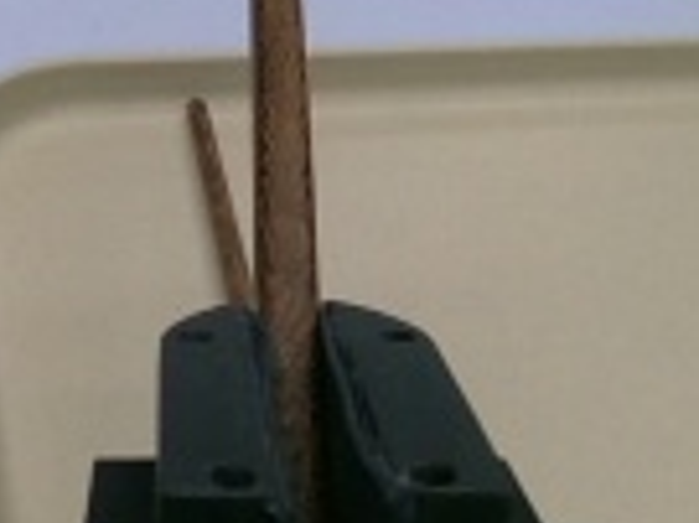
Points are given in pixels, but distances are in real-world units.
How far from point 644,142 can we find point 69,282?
14.9 cm

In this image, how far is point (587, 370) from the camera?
231mm

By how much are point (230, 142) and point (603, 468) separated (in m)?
0.11

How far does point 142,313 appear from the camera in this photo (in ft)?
0.70

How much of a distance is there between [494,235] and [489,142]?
0.03 metres

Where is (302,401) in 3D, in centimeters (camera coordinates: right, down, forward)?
(-0.4, 1.2, 9.8)

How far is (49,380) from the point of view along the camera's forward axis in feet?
0.65

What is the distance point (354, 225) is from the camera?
245 mm

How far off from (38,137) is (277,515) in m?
0.18

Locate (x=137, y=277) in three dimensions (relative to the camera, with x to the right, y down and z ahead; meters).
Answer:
(-0.042, 0.003, 0.220)

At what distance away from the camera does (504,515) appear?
0.08 metres

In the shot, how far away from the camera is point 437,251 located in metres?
0.24

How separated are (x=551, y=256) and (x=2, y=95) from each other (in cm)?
12.3

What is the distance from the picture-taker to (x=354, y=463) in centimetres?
8.5

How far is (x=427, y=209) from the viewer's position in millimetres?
254

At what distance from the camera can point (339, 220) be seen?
0.24 meters

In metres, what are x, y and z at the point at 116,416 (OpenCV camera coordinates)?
(-0.042, 0.028, 0.195)

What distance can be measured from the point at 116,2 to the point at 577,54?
0.382 feet
